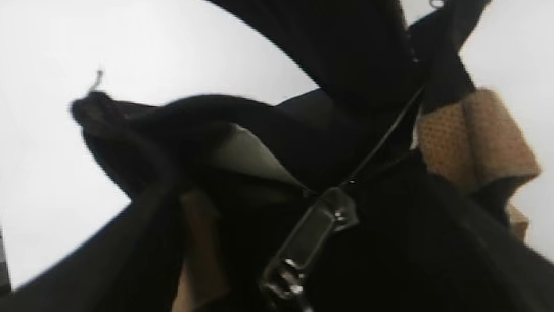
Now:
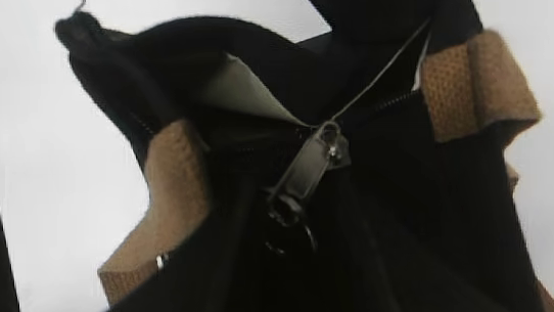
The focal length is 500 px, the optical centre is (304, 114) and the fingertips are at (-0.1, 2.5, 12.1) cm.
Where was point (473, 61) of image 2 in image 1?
[469, 120]
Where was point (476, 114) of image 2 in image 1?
[476, 172]
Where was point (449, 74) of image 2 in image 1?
[445, 132]
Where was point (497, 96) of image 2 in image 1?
[495, 154]
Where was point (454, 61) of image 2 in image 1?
[449, 120]
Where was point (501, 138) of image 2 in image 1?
[502, 194]
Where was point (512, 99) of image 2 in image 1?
[510, 156]
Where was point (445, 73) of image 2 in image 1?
[441, 131]
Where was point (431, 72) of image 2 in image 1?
[428, 130]
